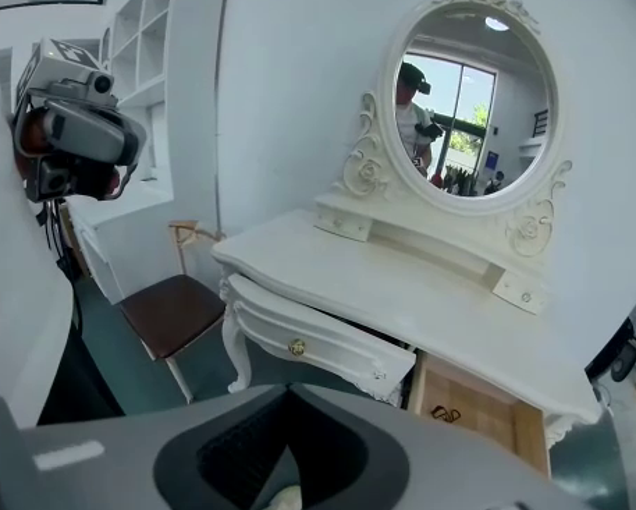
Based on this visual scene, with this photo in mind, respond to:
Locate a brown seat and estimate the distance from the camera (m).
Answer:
(171, 315), 0.696 m

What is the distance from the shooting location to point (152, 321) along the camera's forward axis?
645 millimetres

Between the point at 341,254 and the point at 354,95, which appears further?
the point at 354,95

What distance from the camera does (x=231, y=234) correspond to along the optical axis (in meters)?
1.140

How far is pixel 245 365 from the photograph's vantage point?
2.455 ft

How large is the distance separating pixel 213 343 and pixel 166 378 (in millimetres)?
330

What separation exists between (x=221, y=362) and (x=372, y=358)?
0.950 meters

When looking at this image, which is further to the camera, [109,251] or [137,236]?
[137,236]

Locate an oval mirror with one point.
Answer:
(469, 88)

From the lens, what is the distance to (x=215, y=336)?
110.3 centimetres

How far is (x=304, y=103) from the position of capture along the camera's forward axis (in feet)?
2.388

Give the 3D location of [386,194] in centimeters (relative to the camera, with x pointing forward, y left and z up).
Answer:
(67.6, -22.0, 19.7)

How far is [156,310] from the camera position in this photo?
27.52 inches

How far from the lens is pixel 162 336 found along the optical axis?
59.8 cm

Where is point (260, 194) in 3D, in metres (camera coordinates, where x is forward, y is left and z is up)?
(0.963, 0.262, 0.289)

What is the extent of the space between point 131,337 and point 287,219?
3.997 feet

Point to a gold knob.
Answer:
[298,346]

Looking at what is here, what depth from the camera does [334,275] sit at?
0.467 metres

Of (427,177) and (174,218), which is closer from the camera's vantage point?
(427,177)

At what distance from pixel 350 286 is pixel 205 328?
1.948 ft

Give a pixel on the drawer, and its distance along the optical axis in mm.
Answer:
(472, 408), 342 mm
